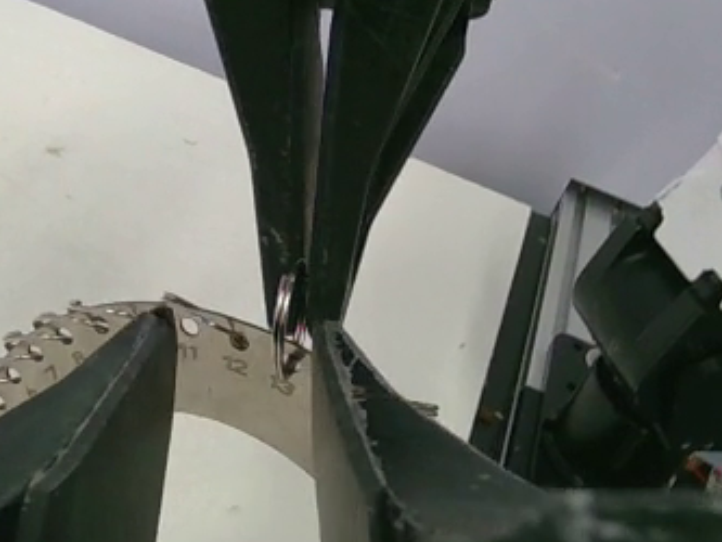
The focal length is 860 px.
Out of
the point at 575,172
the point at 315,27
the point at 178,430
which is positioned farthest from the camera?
the point at 575,172

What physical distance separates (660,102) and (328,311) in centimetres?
56.5

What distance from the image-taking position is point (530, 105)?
696 millimetres

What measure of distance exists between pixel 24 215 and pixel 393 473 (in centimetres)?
46.9

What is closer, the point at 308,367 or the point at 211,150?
the point at 308,367

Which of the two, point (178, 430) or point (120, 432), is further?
point (178, 430)

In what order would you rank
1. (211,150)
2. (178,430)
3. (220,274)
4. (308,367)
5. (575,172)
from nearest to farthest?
(308,367), (178,430), (220,274), (211,150), (575,172)

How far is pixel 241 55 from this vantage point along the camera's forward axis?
145 mm

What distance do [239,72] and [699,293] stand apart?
0.904ft

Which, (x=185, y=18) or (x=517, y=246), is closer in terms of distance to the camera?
(x=517, y=246)

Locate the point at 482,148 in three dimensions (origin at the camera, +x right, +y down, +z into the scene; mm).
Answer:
(100, -103, 726)

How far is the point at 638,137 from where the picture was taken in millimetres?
688

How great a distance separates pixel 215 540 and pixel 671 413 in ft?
0.680

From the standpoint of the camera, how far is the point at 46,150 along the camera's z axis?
55.6cm

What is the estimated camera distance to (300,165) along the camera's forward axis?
0.158 metres

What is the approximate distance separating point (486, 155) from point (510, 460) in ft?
1.077

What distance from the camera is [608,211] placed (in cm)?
72.2

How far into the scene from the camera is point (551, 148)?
2.332 ft

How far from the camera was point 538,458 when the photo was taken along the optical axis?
0.471m

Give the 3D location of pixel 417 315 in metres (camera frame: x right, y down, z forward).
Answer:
(0.034, 0.027, 0.544)

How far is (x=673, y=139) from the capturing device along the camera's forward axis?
0.681 meters

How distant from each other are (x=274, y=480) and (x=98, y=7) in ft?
1.699

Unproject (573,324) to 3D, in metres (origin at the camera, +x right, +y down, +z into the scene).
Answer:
(0.140, 0.035, 0.587)
